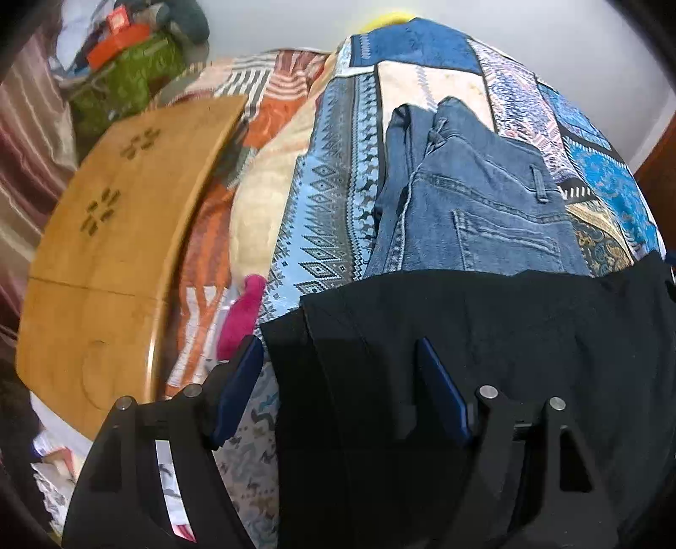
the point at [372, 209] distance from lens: 8 inches.
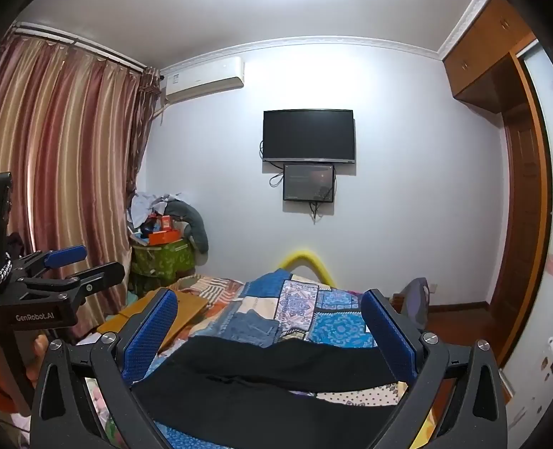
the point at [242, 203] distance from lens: 73 inches.
